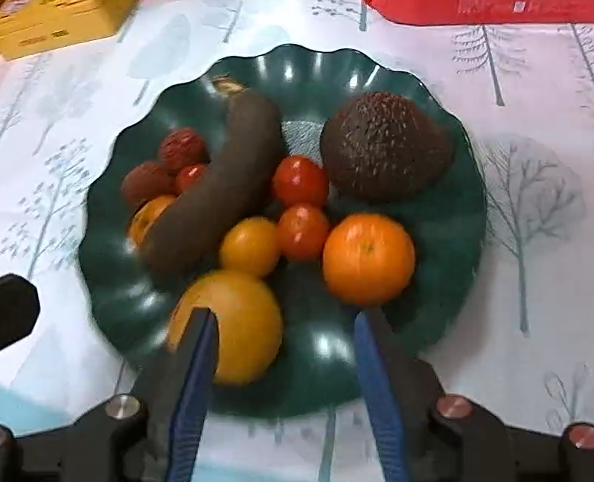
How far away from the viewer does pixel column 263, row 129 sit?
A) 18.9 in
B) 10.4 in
B

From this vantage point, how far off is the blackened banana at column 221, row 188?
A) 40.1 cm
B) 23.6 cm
B

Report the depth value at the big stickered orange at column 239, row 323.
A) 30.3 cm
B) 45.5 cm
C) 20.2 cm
C

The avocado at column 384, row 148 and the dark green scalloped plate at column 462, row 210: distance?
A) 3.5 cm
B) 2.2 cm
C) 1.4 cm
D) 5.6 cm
D

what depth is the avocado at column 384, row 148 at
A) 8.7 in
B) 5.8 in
A

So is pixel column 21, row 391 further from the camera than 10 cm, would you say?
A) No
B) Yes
B

